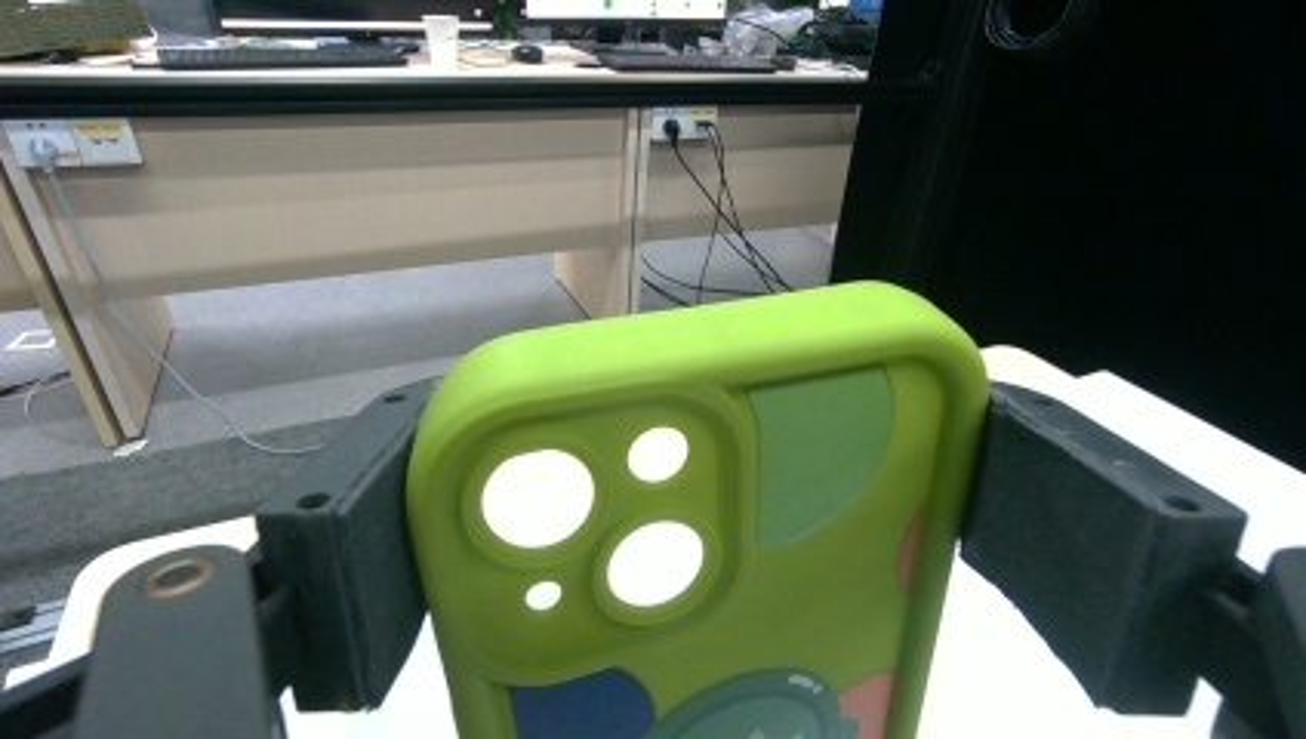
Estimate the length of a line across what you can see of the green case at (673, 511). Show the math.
True size ≈ 7.2 cm
Edge pixels: (411, 511), (959, 511)
Apparent size = 959 - 411 = 548 px
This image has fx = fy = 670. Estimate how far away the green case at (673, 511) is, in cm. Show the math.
Distance = focal length * true size / apparent size = 670 * 7.2 / 548 = 8.8 cm
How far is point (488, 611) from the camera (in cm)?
8.1
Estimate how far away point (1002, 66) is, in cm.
123.3
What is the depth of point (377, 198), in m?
1.46
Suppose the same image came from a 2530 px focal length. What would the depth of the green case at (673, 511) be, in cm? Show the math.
Distance = focal length * true size / apparent size = 2530 * 7.2 / 548 = 33.2 cm
